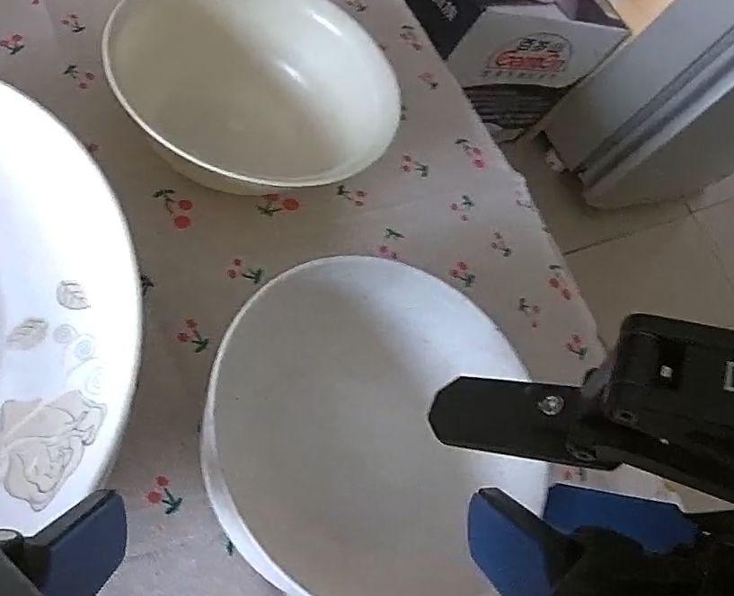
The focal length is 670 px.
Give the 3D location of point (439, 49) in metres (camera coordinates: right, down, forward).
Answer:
(0.073, -0.239, 0.610)

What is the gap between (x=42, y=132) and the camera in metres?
0.179

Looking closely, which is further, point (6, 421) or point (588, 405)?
point (6, 421)

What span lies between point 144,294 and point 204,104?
0.095 m

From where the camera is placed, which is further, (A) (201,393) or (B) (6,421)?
(A) (201,393)

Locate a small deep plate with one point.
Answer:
[366, 444]

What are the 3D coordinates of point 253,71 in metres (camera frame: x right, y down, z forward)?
(-0.048, -0.101, 0.280)

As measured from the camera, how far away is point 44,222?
18.1 cm

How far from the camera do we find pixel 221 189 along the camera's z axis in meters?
0.249

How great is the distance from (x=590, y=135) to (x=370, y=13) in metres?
0.552

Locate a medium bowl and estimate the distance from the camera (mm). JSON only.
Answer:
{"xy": [253, 81], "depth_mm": 282}

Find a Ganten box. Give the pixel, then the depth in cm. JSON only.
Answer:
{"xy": [518, 40], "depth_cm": 62.5}

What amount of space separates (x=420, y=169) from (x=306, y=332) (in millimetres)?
145

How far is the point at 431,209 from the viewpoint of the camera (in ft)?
0.966

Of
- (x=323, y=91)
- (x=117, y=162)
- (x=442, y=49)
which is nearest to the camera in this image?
(x=117, y=162)

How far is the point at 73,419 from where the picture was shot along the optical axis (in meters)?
0.163

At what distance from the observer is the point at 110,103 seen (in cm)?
24.8

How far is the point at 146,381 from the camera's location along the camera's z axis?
0.209 meters

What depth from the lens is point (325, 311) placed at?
19.0cm

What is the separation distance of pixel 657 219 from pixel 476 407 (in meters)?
0.955
